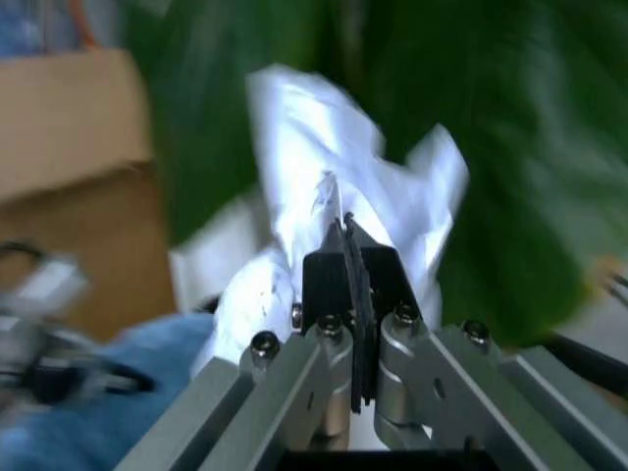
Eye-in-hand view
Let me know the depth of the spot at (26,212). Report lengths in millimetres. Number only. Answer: 610
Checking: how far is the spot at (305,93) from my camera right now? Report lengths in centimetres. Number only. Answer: 17
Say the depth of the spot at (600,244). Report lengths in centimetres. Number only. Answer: 18
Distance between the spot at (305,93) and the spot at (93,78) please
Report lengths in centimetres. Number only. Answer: 65
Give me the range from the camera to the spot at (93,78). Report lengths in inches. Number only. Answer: 25
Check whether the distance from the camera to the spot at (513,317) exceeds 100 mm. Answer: yep
